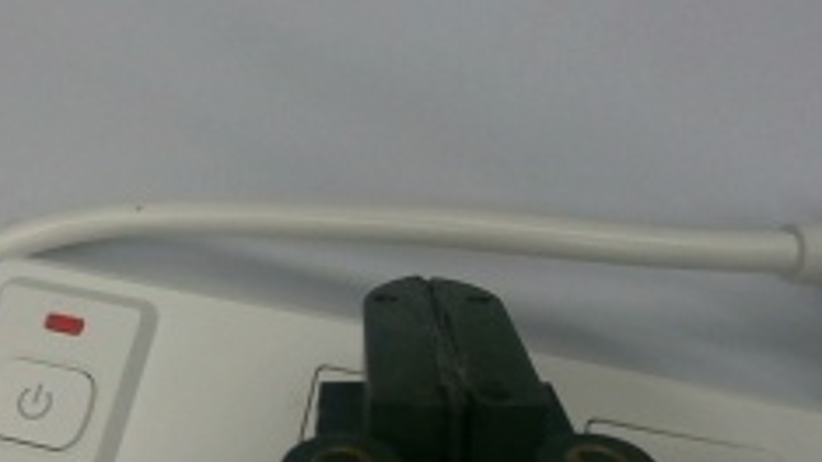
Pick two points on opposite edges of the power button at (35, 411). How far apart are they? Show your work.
Actual size ≈ 1.2 cm
Endpoints: (30, 441), (45, 365)
Size in the image = √((45 - 30)² + (441 - 365)²) = 77 px
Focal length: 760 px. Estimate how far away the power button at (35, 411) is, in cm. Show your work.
Depth = focal length × actual size / size in the image = 760 × 1.2 / 77 = 11.8 cm
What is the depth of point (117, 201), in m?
0.167
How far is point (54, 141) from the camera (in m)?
0.174
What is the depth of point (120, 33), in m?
0.184
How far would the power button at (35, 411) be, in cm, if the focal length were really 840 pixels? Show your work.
Depth = focal length × actual size / size in the image = 840 × 1.2 / 77 = 13.1 cm
